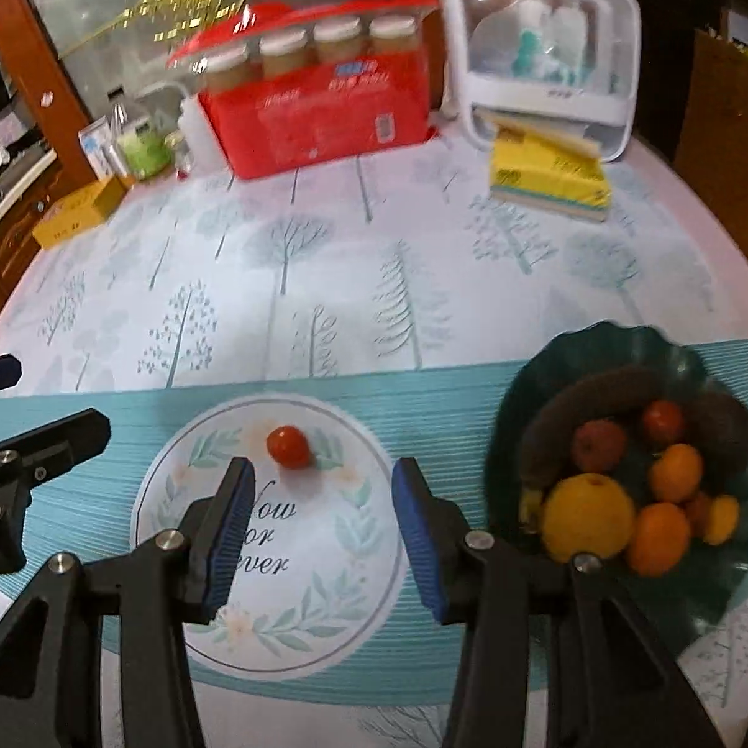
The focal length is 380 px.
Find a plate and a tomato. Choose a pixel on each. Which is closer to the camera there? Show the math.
Plate: pixel (322, 564), depth ~ 20.9 cm
Tomato: pixel (288, 446), depth ~ 23.3 cm
Comparison: 20.9 < 23.3
Answer: plate
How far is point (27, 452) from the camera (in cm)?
9.7
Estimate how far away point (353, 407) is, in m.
0.263
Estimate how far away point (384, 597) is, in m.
0.191
